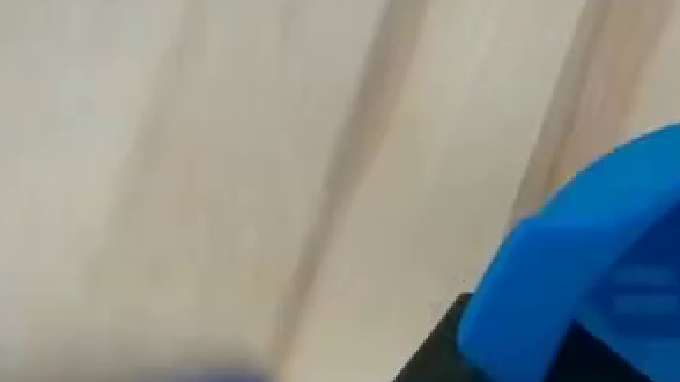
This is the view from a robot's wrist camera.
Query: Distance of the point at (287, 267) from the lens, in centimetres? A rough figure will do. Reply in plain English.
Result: The estimated depth of the point at (287, 267) from the camera is 19 centimetres.
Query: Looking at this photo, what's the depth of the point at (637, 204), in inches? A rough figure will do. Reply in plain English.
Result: The point at (637, 204) has a depth from the camera of 3 inches.
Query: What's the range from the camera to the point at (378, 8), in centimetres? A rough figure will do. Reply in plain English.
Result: The estimated depth of the point at (378, 8) from the camera is 19 centimetres.
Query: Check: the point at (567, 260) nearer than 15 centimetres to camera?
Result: yes
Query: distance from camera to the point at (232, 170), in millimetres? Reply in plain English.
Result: The point at (232, 170) sits 194 millimetres from the camera.
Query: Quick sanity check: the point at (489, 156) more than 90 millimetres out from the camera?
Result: yes
